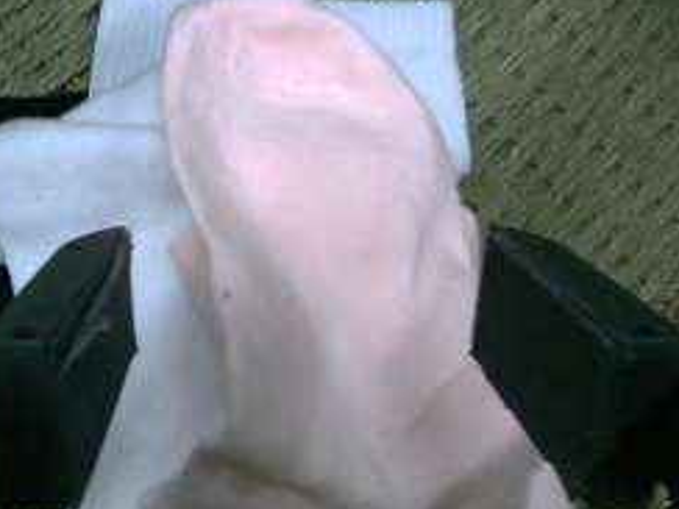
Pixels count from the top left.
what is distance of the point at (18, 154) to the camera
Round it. 14 cm
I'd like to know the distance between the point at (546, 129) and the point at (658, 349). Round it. 16 cm
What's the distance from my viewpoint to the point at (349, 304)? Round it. 14 cm
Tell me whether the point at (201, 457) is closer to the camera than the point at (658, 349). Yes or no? no
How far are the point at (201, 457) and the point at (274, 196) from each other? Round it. 6 cm
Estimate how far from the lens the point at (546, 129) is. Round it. 22 cm
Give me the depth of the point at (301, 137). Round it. 15 cm
